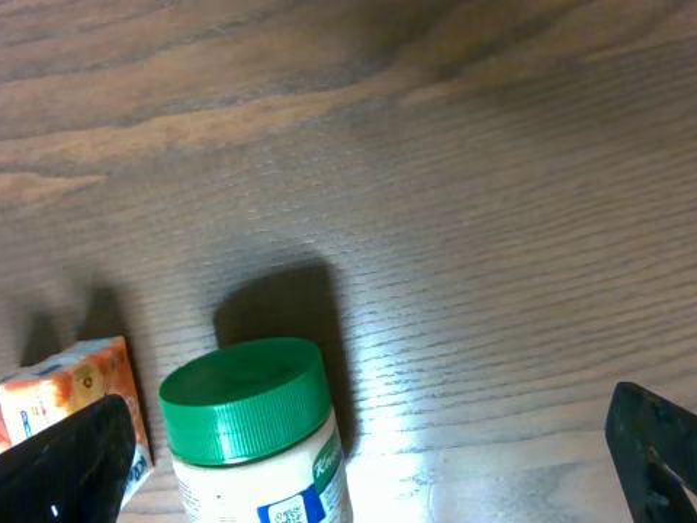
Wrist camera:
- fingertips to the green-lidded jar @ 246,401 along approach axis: 2.0 in
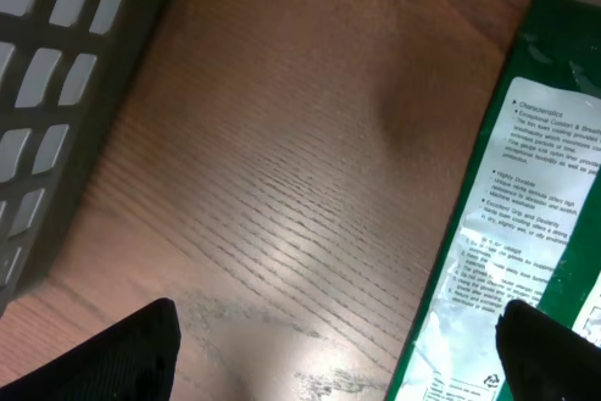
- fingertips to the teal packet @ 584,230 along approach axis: 3.4 in
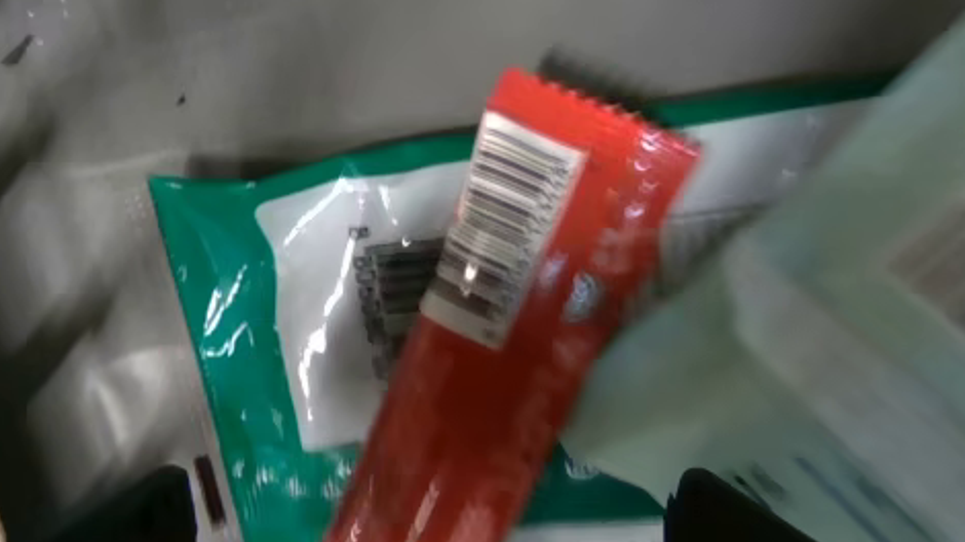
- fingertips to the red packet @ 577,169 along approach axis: 1.1 in
